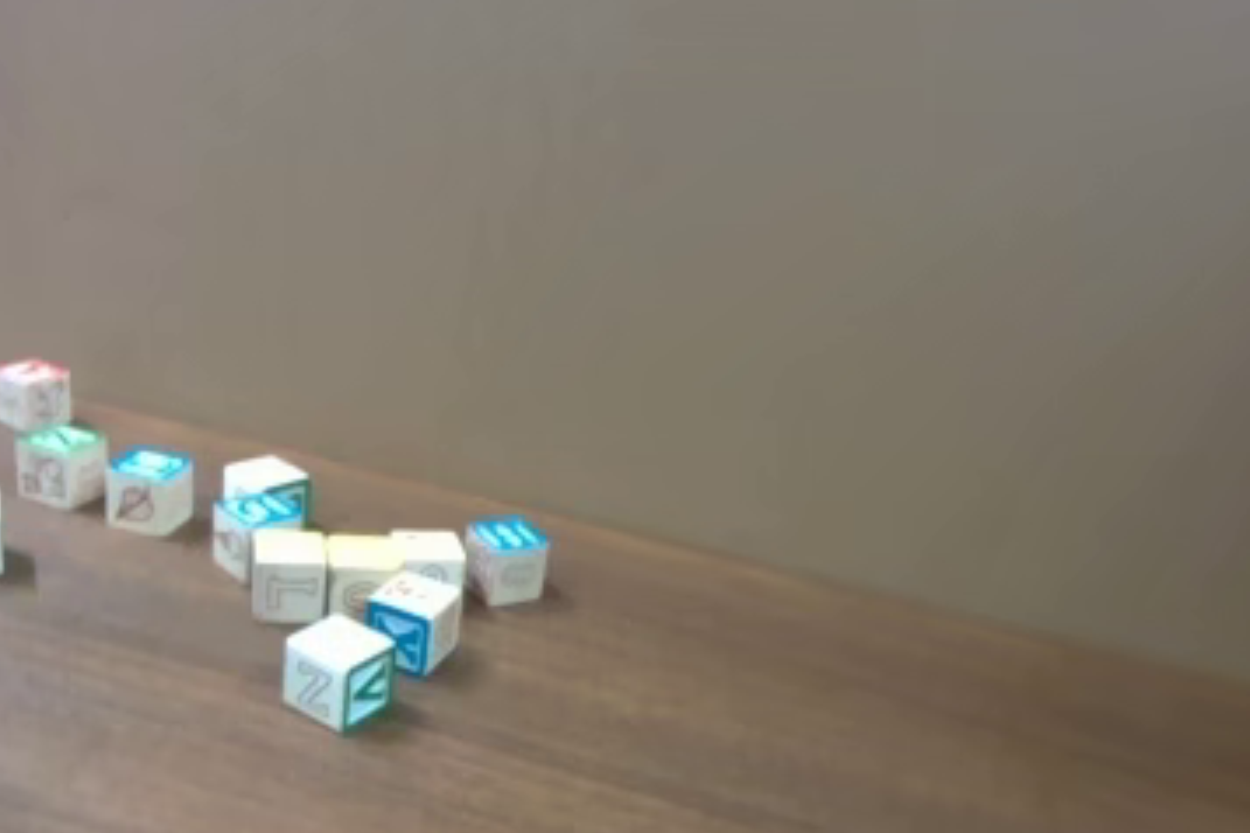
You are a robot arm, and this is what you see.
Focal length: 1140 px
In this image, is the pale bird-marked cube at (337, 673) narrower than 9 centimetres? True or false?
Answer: True
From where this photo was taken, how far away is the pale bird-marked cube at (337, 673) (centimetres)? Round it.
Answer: 42
